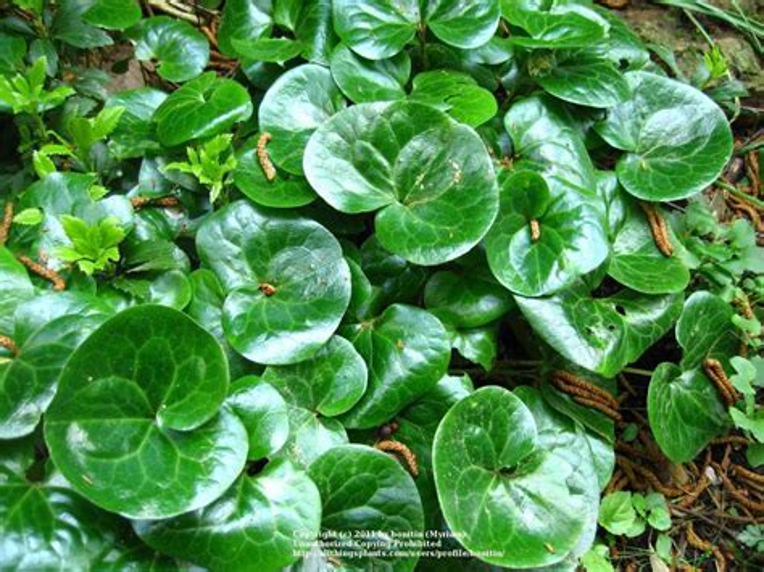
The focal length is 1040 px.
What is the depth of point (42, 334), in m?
0.373
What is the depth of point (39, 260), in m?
0.427
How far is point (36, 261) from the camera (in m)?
0.426
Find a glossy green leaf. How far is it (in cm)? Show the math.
Pixel: (145, 416)
Endpoints: (136, 308), (155, 518)
Size in the image = √((155 - 136)² + (518 - 308)²) = 211 px
Actual size ≈ 7.5 cm
Depth = focal length · actual size / size in the image = 1040 · 7.5 / 211 = 37.0 cm
